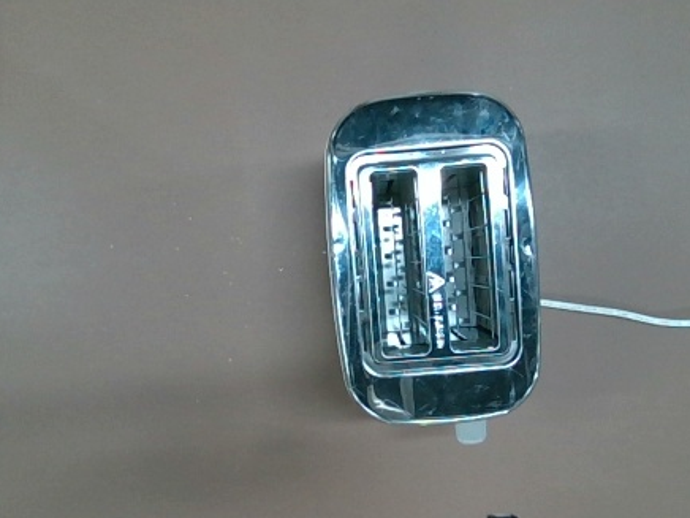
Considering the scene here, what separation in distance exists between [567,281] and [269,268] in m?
0.309

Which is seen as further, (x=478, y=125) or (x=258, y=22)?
(x=258, y=22)

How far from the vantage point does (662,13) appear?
2.072ft

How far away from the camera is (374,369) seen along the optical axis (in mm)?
459

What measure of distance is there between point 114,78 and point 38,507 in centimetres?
47.0

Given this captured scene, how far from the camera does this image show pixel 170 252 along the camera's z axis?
648mm

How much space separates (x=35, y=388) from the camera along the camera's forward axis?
2.133 ft

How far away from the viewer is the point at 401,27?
2.103 ft

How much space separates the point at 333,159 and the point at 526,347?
0.202 m

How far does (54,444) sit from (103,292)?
0.576 feet

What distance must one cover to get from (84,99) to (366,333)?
412mm

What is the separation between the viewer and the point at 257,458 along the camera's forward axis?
0.643 meters

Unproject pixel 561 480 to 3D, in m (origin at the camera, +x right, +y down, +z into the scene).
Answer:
(0.229, 0.235, 0.631)

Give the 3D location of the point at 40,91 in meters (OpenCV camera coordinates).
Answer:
(-0.320, -0.175, 0.655)

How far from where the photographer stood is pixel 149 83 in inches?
25.61

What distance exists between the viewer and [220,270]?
0.646 metres

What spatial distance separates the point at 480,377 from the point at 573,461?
0.850ft

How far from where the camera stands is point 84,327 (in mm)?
649

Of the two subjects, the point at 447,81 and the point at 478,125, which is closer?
the point at 478,125

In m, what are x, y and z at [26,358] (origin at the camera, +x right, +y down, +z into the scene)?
(-0.343, 0.108, 0.651)

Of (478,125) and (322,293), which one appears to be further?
(322,293)
